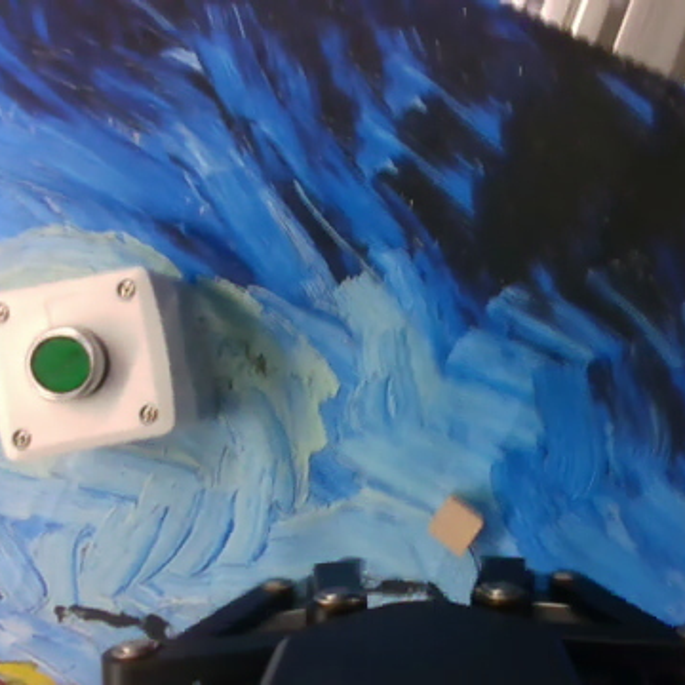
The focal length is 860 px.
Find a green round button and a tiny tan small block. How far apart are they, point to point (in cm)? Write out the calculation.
Green round button: pixel (61, 354), depth ≈ 33.1 cm
Tiny tan small block: pixel (455, 526), depth ≈ 39.5 cm
Difference in the image plane ≈ 17.2 cm
Depth difference = 39.5 - 33.1 = 6.4 cm
Distance = √(difference in the image plane² + depth difference²) = √(17.2² + 6.4²) = 18.4 cm
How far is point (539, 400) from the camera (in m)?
0.41
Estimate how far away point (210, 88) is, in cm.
41.5
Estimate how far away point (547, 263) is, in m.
0.41
